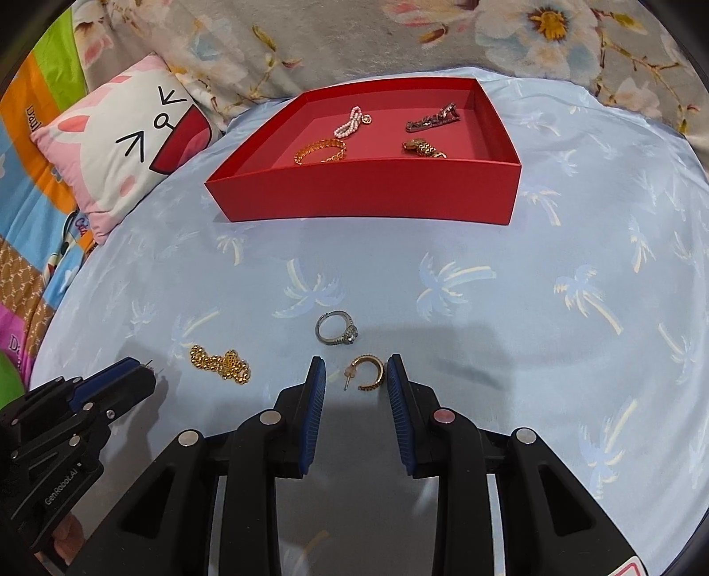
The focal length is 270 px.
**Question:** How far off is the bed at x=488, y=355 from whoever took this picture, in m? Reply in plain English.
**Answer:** Along the camera's viewing axis, the bed at x=488, y=355 is 0.121 m out.

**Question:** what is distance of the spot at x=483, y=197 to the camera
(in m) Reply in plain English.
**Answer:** The camera is separated from the spot at x=483, y=197 by 0.153 m.

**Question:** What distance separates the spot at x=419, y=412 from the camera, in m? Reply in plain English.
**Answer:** From the viewpoint of this photo, the spot at x=419, y=412 is 0.083 m away.

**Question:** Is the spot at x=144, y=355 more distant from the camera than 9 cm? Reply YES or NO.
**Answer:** YES.

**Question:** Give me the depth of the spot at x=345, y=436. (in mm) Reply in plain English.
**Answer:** In this image, the depth of the spot at x=345, y=436 is roughly 114 mm.

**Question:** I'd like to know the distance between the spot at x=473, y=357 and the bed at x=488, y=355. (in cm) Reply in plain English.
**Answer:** Between the spot at x=473, y=357 and the bed at x=488, y=355, the distance is 0.8 cm.

